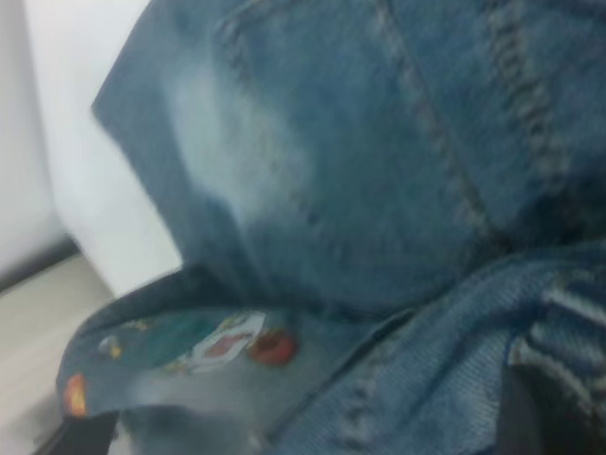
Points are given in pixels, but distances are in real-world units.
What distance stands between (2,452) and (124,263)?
15.96 inches

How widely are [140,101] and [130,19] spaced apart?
4.4 centimetres

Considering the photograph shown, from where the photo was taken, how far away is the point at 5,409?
992 mm

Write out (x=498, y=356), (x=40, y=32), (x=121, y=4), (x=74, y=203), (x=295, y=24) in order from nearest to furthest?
(x=498, y=356) < (x=295, y=24) < (x=121, y=4) < (x=40, y=32) < (x=74, y=203)

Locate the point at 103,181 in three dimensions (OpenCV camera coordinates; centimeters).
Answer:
(-18.2, -4.2, 65.9)

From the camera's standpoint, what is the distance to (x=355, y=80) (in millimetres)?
239

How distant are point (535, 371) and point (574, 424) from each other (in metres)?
0.014

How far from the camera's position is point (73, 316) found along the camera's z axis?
1.036 meters

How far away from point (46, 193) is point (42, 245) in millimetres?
152

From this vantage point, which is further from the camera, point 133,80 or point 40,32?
point 40,32

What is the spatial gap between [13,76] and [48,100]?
1.63 inches

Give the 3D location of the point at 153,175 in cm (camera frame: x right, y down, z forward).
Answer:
(-9.1, -3.2, 43.9)

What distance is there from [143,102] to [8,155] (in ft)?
1.412

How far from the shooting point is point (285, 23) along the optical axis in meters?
0.255

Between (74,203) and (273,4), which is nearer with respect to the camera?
(273,4)

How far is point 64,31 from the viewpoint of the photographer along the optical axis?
49.9cm

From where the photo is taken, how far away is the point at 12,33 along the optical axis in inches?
24.04

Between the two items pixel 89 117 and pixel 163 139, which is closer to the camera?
pixel 163 139

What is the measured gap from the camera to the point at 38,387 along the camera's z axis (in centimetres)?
101.6

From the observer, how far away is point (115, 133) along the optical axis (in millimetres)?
460

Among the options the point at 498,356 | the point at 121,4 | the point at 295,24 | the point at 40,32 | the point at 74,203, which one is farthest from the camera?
the point at 74,203

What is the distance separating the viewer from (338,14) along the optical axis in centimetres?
23.0

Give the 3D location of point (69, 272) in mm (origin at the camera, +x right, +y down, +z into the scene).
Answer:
(-341, 66, 1057)
